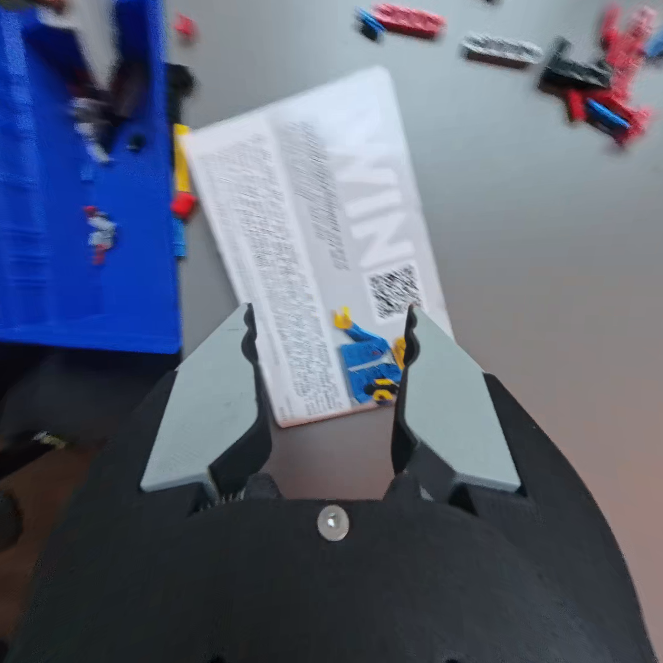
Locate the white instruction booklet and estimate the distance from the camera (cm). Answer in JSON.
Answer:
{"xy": [305, 215], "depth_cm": 17.6}

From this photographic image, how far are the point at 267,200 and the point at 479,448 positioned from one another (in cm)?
17.4

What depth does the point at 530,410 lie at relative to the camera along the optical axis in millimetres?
181

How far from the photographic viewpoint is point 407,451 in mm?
71

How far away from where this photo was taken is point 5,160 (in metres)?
0.246

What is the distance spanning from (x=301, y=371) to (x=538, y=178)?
186mm

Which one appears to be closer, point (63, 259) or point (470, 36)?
point (470, 36)

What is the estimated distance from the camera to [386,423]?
0.628ft

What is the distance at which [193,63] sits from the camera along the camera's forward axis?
169 millimetres

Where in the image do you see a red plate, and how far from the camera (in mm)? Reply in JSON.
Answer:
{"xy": [409, 18], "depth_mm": 153}

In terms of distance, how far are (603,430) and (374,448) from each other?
5.74 inches

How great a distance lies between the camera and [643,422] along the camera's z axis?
6.90 inches

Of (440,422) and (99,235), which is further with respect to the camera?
(99,235)

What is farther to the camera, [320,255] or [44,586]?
[320,255]

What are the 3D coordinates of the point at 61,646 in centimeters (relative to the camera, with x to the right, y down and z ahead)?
(-3.8, 4.4, 3.9)

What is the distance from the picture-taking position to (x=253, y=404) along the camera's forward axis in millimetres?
78

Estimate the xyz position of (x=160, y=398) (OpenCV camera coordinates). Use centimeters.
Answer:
(-4.9, 1.9, 7.9)

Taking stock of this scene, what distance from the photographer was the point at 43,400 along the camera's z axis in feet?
1.075

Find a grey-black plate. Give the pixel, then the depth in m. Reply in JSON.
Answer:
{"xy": [502, 48], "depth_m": 0.153}

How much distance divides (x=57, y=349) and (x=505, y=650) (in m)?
0.443

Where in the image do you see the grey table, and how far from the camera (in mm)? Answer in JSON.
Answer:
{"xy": [520, 251], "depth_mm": 168}
